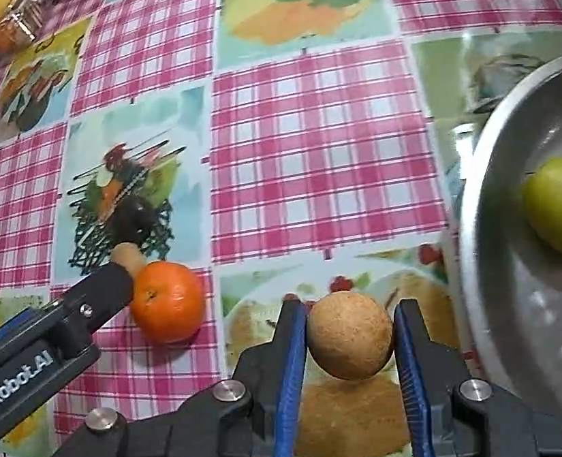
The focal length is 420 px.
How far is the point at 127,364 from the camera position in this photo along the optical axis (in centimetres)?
21.7

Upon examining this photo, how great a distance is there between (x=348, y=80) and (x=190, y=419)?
0.208 meters

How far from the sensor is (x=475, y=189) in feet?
0.532

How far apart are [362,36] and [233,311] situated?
7.08 inches

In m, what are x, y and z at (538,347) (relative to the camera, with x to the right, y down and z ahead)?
(0.117, 0.057, 0.162)

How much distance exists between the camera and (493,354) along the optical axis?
14.2 cm

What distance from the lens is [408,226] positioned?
0.198 meters

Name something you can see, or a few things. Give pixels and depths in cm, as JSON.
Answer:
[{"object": "round tan rough-skinned fruit", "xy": [349, 335], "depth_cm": 11.3}, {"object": "glossy orange mandarin", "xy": [167, 301], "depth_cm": 18.7}, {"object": "round steel tray", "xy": [491, 160], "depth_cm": 16.4}]

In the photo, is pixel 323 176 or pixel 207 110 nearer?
pixel 323 176

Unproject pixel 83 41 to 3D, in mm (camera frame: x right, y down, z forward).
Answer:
(-179, -157, 311)

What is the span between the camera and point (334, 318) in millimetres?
115

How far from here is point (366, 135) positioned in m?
0.217

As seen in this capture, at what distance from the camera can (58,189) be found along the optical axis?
26.8cm

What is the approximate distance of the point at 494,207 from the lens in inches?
6.65

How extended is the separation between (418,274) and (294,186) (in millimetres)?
79

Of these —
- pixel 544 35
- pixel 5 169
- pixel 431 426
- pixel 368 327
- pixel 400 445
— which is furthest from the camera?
pixel 5 169

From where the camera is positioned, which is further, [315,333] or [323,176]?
[323,176]

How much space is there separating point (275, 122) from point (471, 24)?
139 millimetres
